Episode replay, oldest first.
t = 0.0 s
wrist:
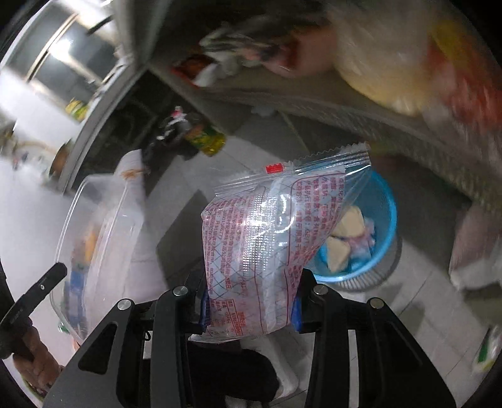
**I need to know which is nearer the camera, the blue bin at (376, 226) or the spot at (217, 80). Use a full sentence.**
The nearer to the camera, of the blue bin at (376, 226) and the spot at (217, 80), is the blue bin at (376, 226).

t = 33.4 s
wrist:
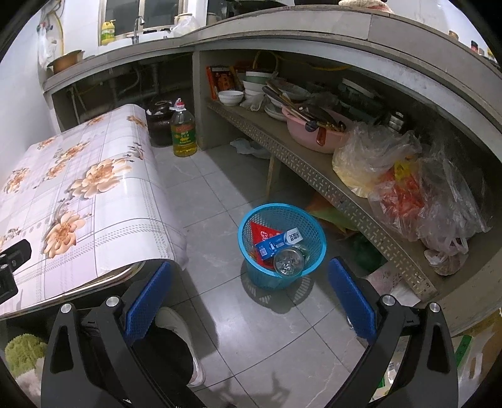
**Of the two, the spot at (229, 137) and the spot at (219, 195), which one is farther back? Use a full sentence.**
Checking the spot at (229, 137) against the spot at (219, 195), the farther from the camera turns out to be the spot at (229, 137).

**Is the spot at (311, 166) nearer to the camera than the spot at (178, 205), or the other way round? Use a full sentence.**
Looking at the spot at (178, 205) and the spot at (311, 166), the camera sits closer to the spot at (311, 166).

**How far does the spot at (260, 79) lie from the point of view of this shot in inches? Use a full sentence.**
In camera coordinates, the spot at (260, 79) has a depth of 29.5 in.

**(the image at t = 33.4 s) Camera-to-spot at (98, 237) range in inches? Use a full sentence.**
The z-distance from the camera to the spot at (98, 237) is 6.9 in.

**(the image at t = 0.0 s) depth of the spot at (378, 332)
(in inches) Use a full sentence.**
Measured from the camera, the spot at (378, 332) is 1.8 in away.

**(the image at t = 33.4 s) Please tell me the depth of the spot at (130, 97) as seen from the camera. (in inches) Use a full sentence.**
The range from the camera to the spot at (130, 97) is 42.8 in.

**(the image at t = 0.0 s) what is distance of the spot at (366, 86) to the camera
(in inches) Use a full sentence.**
The z-distance from the camera to the spot at (366, 86) is 7.7 in.

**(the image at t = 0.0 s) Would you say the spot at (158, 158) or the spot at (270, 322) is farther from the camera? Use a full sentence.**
Seen from the camera, of the spot at (158, 158) and the spot at (270, 322) the further one is the spot at (158, 158).

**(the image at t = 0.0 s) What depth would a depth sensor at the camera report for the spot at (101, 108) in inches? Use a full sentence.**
The distance between the camera and the spot at (101, 108) comes out to 30.3 in.

